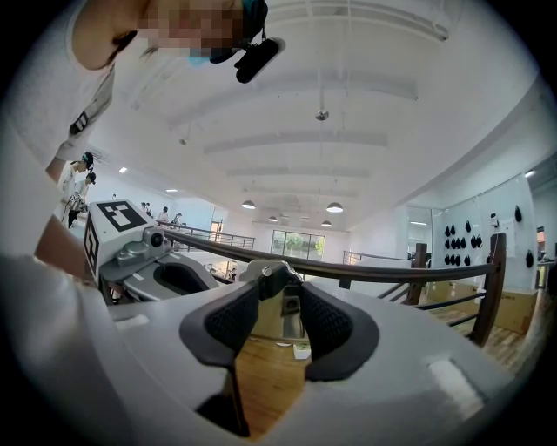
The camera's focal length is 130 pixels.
**Question:** How much larger is the depth of the white ceiling at 348,105 than that of the dark railing at 392,273?
**Answer:** 1.38m

**Question:** Please verify whether the lens is less than 6m from the point at 301,133. (yes/no)
**Answer:** yes

**Question:** Would you say the point at 211,176 lies more than 7m from where the camera is? (yes/no)
**Answer:** no

**Question:** Now determine: the point at 367,145 or the point at 365,193, which is farther from the camera?
**Answer:** the point at 365,193

**Question:** What's the depth to the point at 370,165?
**Answer:** 3.17m

